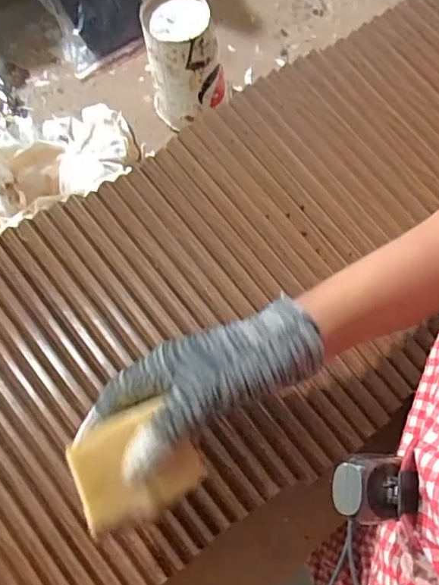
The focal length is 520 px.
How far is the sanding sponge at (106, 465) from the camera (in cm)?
29.7
